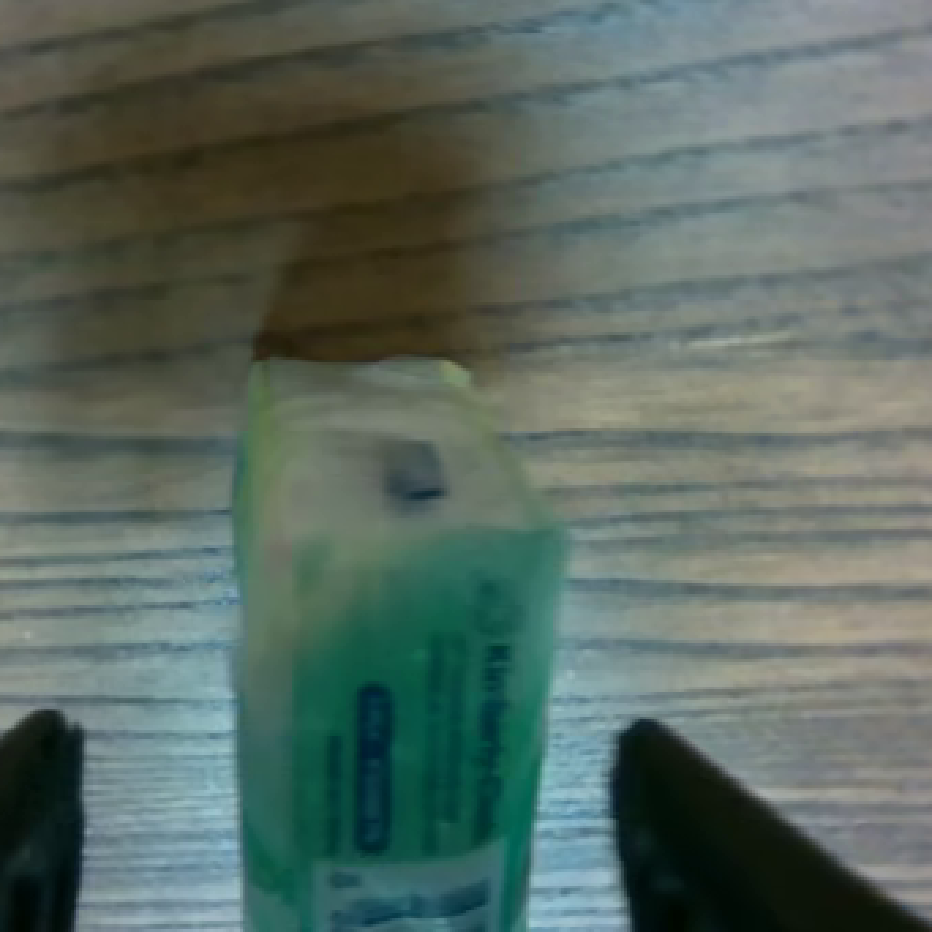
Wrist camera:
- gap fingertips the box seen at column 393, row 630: 0.040 m
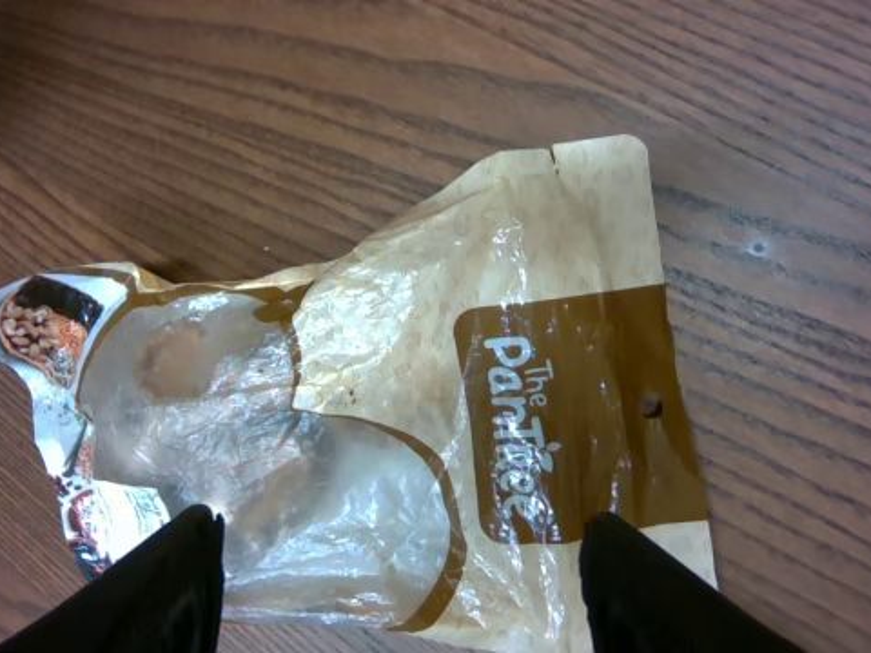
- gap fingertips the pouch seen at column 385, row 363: 0.071 m
